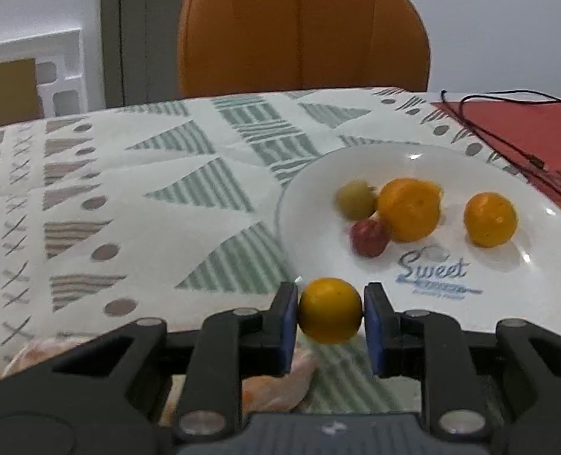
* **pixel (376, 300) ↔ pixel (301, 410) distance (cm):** 9.7
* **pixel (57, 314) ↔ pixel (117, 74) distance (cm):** 148.8
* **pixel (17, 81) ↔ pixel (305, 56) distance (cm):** 115.3
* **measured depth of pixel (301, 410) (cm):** 19.5
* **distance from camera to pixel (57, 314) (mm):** 221
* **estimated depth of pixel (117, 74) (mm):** 1493
